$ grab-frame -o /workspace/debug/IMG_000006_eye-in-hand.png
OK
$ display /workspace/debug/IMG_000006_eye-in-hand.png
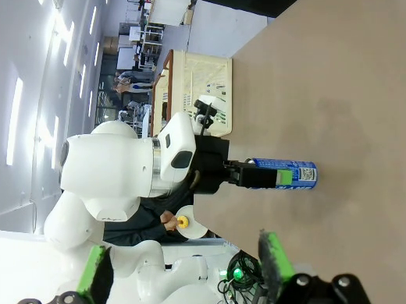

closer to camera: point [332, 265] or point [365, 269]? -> point [365, 269]
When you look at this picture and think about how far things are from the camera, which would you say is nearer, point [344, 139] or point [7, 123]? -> point [344, 139]
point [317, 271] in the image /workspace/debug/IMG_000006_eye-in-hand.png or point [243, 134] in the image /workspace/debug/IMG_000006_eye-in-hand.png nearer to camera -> point [317, 271] in the image /workspace/debug/IMG_000006_eye-in-hand.png
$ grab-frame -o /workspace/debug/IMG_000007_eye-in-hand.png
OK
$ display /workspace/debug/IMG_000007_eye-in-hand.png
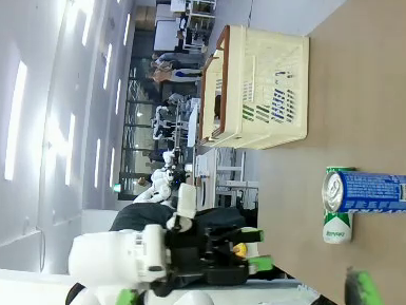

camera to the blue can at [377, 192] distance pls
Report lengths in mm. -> 428
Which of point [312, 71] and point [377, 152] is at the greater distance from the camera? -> point [312, 71]
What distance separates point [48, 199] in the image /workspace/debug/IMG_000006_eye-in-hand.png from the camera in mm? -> 3717
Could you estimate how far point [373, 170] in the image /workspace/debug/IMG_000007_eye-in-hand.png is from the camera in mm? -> 570
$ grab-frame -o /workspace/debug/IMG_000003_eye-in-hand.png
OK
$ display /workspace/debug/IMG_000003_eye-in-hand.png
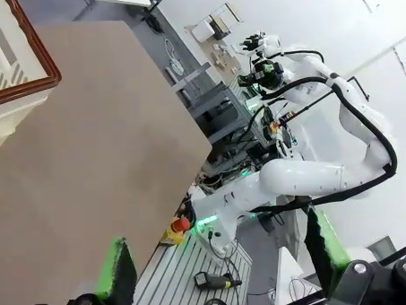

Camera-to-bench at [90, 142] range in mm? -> 681
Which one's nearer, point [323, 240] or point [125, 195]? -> point [323, 240]
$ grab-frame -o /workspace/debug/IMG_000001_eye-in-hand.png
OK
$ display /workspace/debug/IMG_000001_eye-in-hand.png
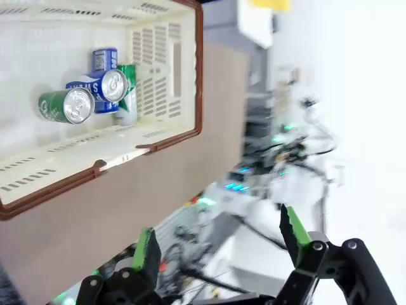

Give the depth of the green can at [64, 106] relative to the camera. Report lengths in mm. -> 264
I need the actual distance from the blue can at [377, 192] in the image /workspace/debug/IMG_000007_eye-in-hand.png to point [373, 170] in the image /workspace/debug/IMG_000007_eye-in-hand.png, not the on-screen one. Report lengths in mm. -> 157
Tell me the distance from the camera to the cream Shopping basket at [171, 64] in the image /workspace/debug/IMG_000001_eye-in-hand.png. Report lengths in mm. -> 426
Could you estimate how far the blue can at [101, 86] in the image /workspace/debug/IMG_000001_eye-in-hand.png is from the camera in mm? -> 311
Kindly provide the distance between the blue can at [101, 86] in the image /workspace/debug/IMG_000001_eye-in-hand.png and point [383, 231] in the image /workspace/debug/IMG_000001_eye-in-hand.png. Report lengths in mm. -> 5354
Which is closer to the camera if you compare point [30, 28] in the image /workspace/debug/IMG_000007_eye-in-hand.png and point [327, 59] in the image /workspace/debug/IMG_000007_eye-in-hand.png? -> point [327, 59] in the image /workspace/debug/IMG_000007_eye-in-hand.png
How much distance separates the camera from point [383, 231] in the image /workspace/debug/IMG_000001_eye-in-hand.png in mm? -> 3579
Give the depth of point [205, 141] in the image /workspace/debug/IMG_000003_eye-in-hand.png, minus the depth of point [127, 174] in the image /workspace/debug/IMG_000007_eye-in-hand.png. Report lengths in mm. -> -3802
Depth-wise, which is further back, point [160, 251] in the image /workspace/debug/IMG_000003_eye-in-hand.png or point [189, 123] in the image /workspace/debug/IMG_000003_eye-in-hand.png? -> point [189, 123] in the image /workspace/debug/IMG_000003_eye-in-hand.png
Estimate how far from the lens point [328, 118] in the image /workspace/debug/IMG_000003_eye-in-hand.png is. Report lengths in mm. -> 3657
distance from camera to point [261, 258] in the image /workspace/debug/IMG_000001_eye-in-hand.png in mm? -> 3664
